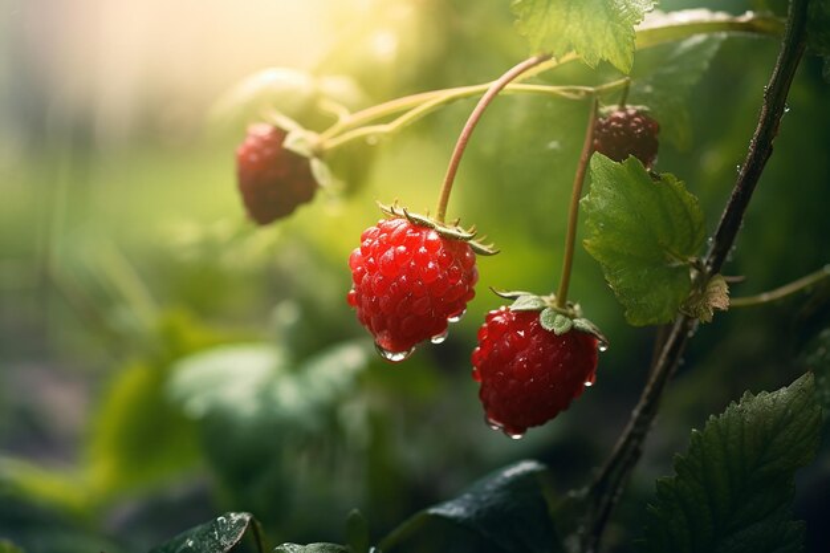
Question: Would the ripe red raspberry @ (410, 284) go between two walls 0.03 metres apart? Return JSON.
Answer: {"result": true}

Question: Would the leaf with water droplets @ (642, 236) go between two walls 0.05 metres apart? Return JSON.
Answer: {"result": true}

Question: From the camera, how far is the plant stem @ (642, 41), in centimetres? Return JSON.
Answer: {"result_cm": 24.9}

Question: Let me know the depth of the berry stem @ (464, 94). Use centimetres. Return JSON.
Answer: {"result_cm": 24.2}

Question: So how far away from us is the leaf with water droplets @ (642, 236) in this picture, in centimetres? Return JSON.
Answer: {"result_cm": 21.9}

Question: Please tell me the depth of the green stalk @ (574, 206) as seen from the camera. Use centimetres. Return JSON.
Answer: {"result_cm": 22.8}

